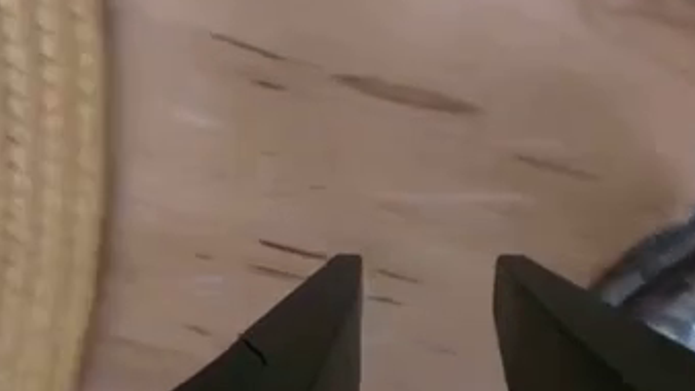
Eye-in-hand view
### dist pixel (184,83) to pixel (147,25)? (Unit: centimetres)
1 centimeter.

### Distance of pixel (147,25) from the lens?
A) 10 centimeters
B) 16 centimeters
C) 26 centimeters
A) 10 centimeters

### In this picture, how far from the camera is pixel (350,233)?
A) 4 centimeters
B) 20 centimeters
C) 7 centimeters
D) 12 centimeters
D) 12 centimeters

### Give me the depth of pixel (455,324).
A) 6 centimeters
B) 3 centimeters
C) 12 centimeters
C) 12 centimeters

